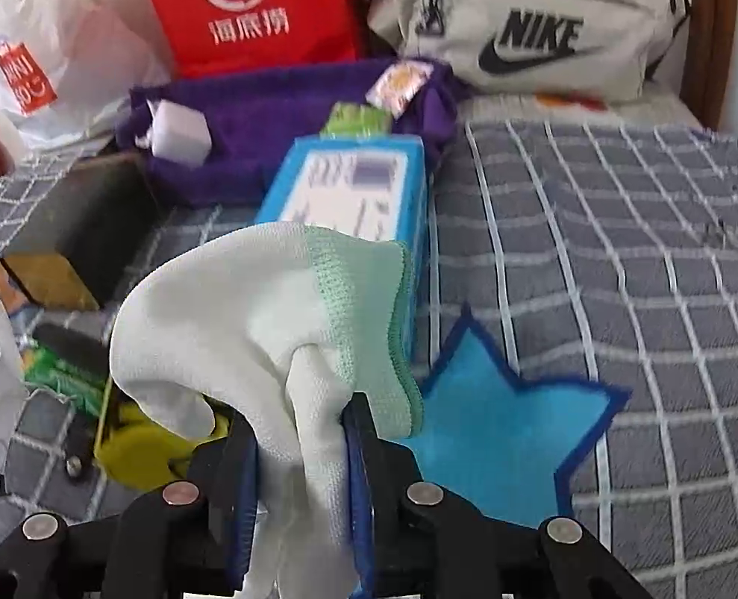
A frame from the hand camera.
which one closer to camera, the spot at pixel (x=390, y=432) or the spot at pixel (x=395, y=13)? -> The spot at pixel (x=390, y=432).
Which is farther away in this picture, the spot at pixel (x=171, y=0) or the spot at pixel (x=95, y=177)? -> The spot at pixel (x=171, y=0).
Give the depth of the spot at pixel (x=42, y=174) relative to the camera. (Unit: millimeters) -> 452 mm.
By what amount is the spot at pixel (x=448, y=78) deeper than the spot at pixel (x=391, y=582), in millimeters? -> 344 mm.
